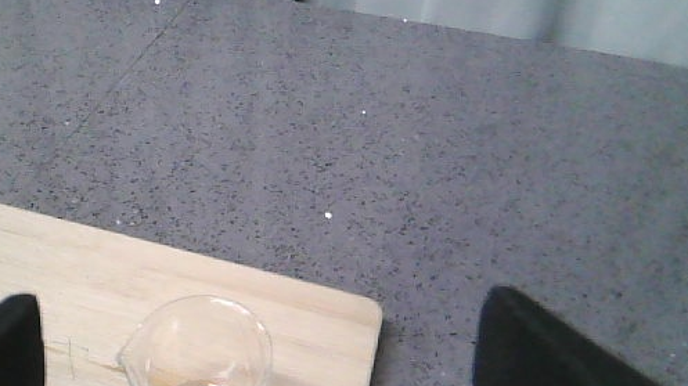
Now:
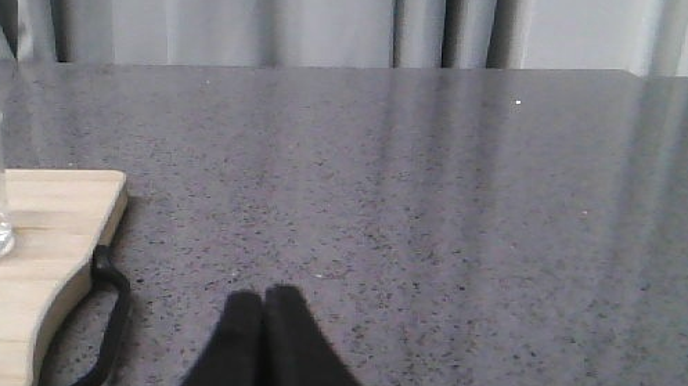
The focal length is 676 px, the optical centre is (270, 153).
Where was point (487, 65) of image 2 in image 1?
out of view
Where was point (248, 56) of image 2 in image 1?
[524, 28]
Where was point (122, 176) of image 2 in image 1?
[378, 313]
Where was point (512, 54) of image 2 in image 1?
out of view
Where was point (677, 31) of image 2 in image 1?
out of view
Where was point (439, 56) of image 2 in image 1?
out of view
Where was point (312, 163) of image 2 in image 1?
[607, 293]
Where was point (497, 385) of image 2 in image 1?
out of view
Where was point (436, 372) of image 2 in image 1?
out of view
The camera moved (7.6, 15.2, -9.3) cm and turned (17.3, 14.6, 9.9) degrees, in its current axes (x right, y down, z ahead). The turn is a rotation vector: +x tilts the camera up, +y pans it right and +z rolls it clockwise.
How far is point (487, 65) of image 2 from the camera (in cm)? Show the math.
Match in image 1: out of view, so can't triangulate
Depth by eye ≈ 72.5 cm
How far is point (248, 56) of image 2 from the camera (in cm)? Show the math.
Match in image 1: (524, 28)
Lens distortion: small
Without the rotation = (524, 28) rotated by (-17.3, -14.6, -9.9) degrees = (332, 211)
Parallax in y = 211 − 56 = 155 px
Pixels from centre = 211 − 153 = 58 px
Depth = (focal length × move down − pixels from centre × move ahead) ÷ parallax = (676 × 15.2 − 58 × (-9.3)) ÷ 155 = (10275.2 − (-539.4)) ÷ 155 = 10814.6 ÷ 155 = 69.8 cm
